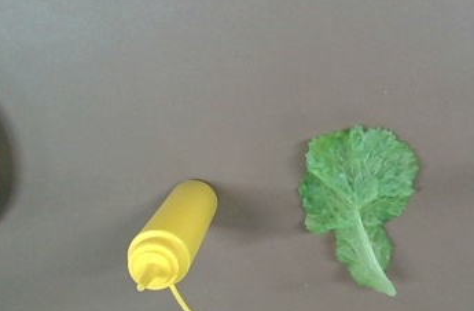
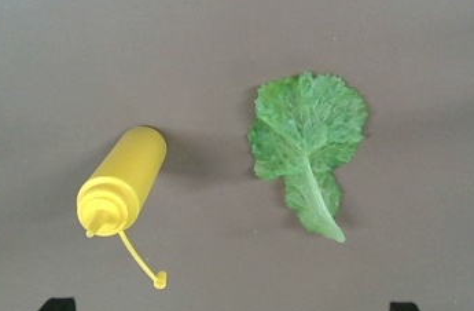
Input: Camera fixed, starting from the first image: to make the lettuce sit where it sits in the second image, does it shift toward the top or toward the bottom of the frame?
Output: toward the top
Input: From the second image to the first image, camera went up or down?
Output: up
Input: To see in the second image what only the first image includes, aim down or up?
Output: up
